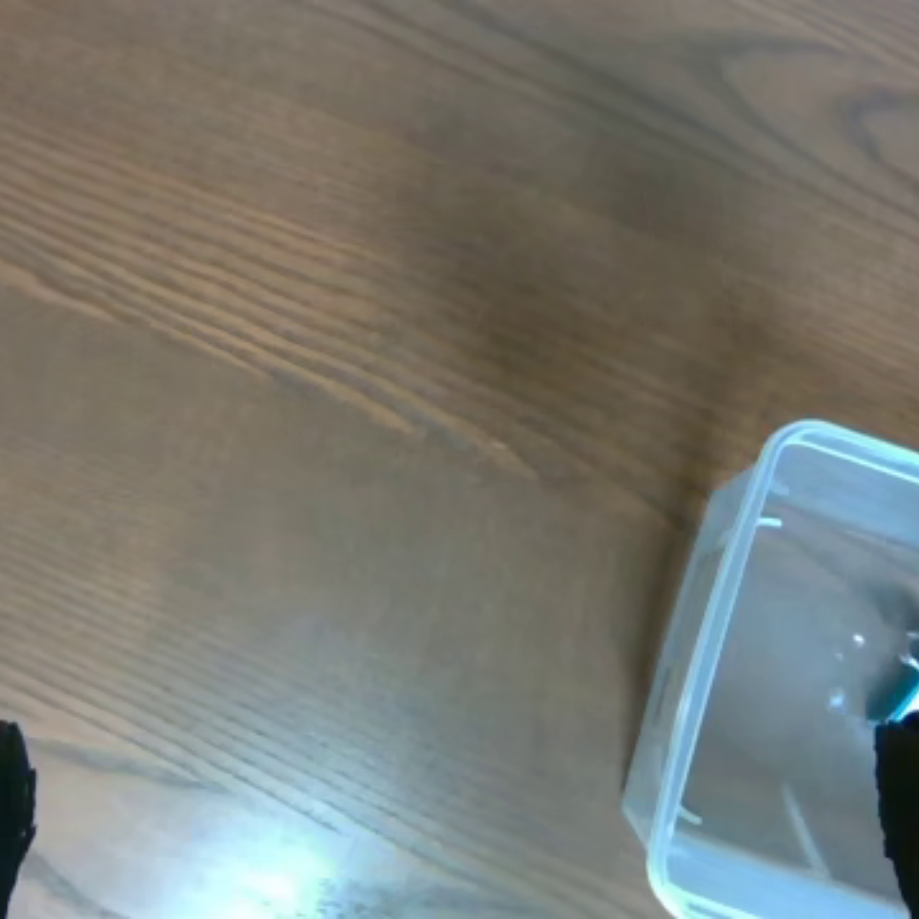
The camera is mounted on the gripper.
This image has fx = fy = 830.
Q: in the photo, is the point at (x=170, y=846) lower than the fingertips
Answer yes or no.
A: Yes.
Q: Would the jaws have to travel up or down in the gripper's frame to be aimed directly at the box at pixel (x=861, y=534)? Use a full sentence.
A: In the gripper's frame, pointing straight at the box at pixel (x=861, y=534) requires the gripper to move down.
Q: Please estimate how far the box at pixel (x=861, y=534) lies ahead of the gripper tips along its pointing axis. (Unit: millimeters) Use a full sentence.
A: Only counting the approach direction, the box at pixel (x=861, y=534) is forward of the fingertip plane by 276 mm.
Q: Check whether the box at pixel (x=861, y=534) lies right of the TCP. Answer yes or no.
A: yes
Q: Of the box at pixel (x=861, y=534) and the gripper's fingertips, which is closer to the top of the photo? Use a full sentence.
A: The box at pixel (x=861, y=534) is nearer the top of the photo than the gripper's fingertips.
